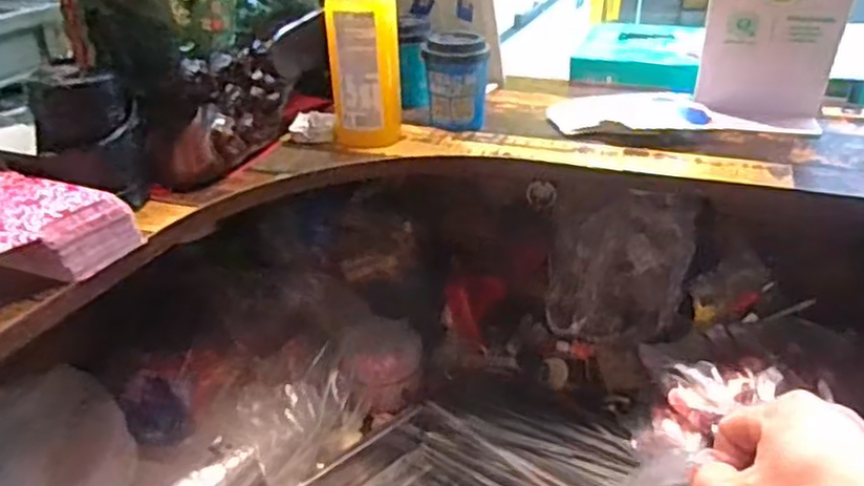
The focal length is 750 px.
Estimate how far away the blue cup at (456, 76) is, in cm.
66.0
